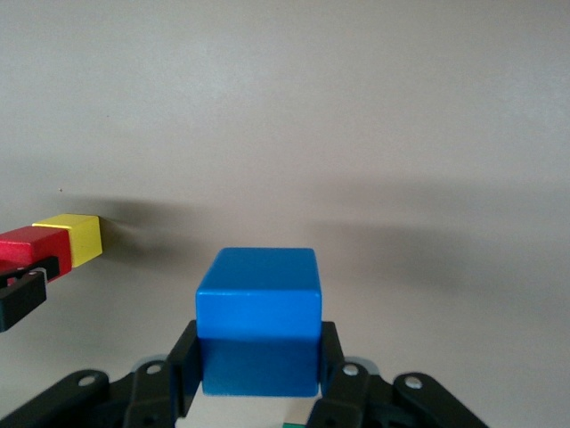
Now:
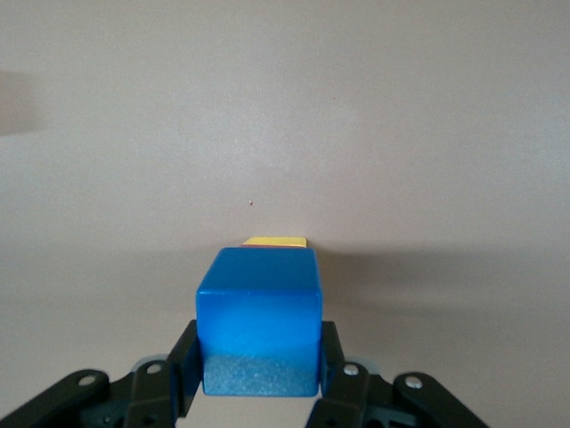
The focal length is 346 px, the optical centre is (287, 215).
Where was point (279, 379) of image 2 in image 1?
moved
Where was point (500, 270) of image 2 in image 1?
hidden
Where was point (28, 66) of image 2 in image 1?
out of view
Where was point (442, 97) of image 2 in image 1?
[181, 122]
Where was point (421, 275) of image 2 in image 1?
[175, 249]
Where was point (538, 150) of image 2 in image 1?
[251, 165]
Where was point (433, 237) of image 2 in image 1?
[181, 224]
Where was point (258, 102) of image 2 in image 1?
[54, 120]
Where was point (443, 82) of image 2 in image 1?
[181, 110]
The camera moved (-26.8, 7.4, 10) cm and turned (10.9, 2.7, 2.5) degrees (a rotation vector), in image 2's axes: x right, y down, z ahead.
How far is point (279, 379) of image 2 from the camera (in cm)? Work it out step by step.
Match in image 1: it moved, so can't triangulate
Depth by eye ≈ 13.5 cm
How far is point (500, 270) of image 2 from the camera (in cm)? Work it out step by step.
Match in image 1: hidden, so can't triangulate
Depth by eye ≈ 29.2 cm
